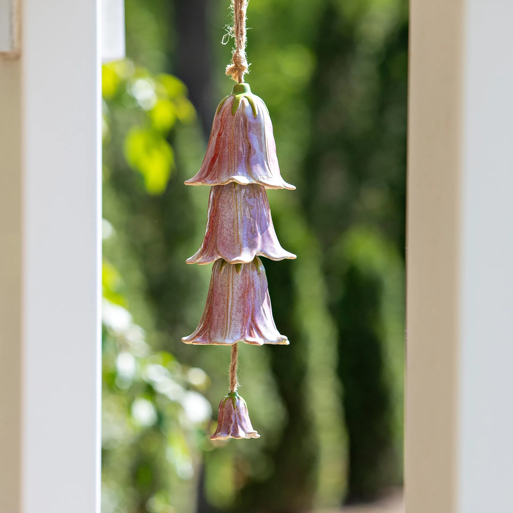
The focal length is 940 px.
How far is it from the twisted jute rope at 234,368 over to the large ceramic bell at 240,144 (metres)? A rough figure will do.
About 0.20m.
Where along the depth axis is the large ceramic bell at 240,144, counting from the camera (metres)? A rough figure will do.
About 0.81m.
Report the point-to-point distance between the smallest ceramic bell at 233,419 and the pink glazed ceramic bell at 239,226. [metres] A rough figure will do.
About 0.17m.
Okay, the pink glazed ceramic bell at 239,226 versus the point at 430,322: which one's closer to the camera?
The point at 430,322.
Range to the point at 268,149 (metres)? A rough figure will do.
About 0.82m.
